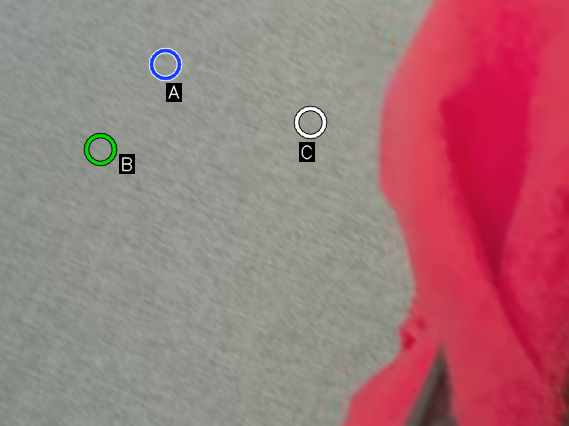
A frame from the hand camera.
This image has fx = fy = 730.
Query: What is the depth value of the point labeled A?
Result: 31.0 centimetres
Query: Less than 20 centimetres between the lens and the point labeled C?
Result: no
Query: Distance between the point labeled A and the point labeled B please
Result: 3.9 centimetres
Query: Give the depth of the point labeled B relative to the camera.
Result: 30.5 centimetres
